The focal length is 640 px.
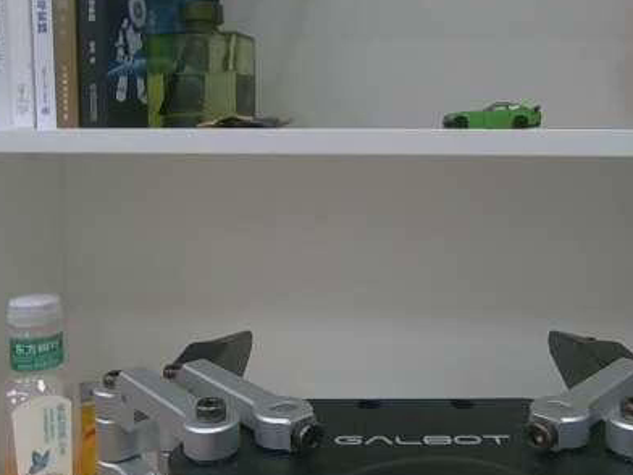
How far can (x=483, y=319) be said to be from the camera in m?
0.687

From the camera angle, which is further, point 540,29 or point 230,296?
point 230,296

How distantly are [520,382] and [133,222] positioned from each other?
1.544 ft

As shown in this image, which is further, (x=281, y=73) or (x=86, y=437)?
(x=281, y=73)

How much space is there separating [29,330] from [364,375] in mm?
346

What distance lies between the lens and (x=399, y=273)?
0.697 m

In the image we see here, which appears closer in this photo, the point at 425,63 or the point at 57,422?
the point at 57,422

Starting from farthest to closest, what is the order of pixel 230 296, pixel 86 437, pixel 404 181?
pixel 230 296 → pixel 404 181 → pixel 86 437

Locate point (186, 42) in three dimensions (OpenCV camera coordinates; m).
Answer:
(-0.117, -0.177, 0.577)

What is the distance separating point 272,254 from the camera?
2.370 ft

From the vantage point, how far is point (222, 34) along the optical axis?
571 millimetres

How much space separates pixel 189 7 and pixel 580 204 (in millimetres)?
436

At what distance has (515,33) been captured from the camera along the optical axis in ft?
2.081

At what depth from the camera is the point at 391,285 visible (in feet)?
2.301

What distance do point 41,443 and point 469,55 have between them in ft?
1.755

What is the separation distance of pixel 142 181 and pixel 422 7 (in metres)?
0.367

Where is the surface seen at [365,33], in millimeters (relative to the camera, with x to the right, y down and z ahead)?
(53, -218, 664)

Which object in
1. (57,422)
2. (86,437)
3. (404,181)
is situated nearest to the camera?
(57,422)

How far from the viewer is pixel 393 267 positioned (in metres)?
0.698

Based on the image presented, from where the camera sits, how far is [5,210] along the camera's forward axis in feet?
2.194

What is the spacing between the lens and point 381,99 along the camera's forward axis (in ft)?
2.202

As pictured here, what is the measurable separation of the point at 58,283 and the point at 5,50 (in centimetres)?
30.3

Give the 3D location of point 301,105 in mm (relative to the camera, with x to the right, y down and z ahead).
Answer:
(-16, -143, 689)
